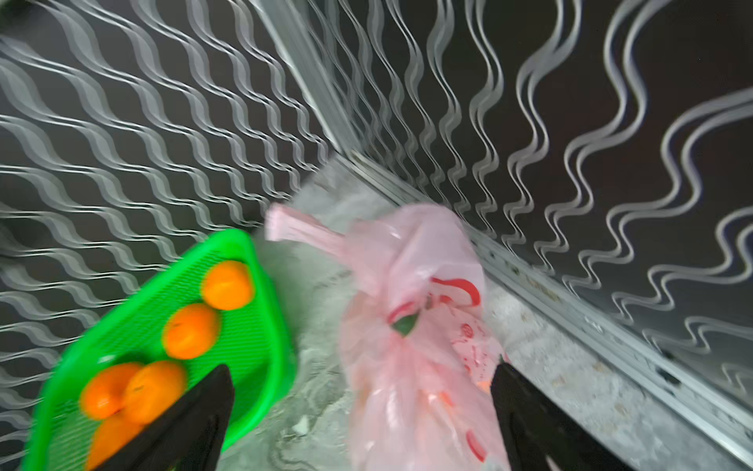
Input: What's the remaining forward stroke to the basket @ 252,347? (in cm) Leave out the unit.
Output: 22.7
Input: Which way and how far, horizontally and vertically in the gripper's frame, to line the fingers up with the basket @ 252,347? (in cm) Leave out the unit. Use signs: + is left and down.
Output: (17.8, 24.7)
